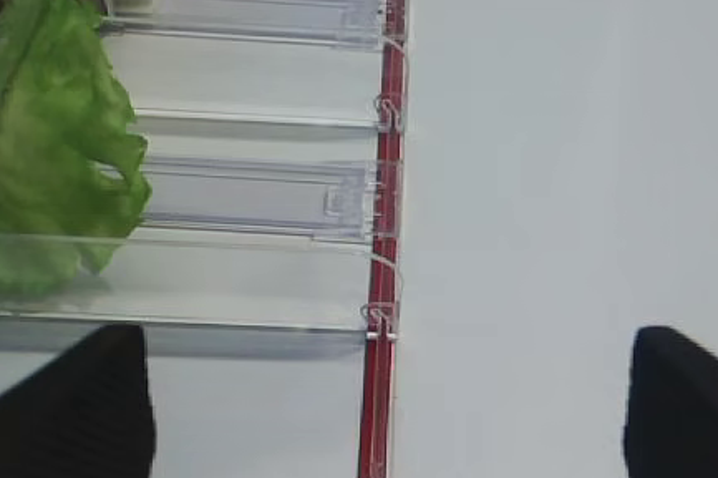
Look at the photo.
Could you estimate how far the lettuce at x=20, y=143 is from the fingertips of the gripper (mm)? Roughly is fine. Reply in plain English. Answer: approx 215 mm
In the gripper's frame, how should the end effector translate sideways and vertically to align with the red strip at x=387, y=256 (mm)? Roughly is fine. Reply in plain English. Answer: It's 2 mm left and 78 mm down in the gripper's frame.
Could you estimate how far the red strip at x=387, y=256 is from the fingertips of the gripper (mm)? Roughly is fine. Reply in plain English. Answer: approx 213 mm
